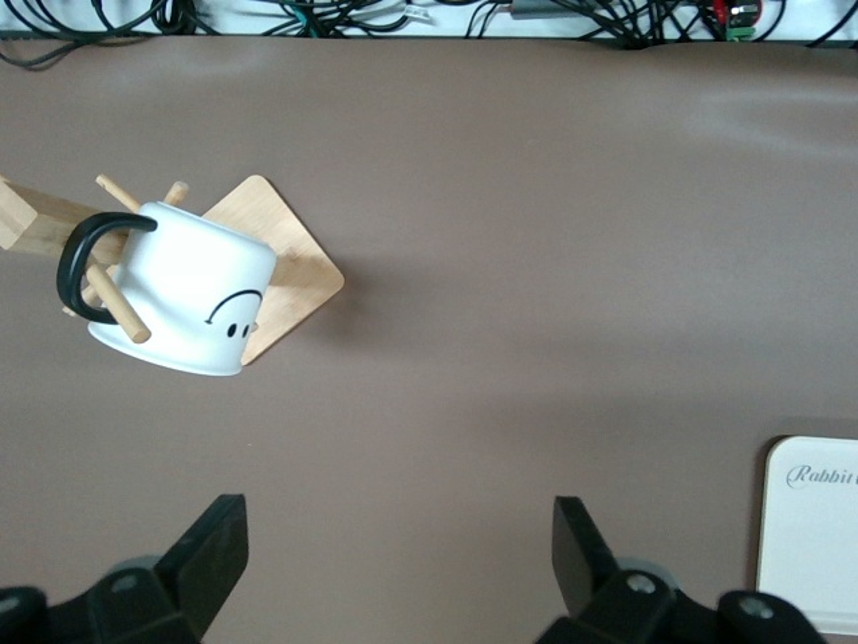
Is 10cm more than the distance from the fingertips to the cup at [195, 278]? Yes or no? No
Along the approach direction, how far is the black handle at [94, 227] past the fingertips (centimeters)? About 11.7cm
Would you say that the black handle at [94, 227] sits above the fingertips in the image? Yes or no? Yes
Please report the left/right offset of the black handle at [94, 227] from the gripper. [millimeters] Left: 169mm
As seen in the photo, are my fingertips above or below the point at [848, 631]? Above
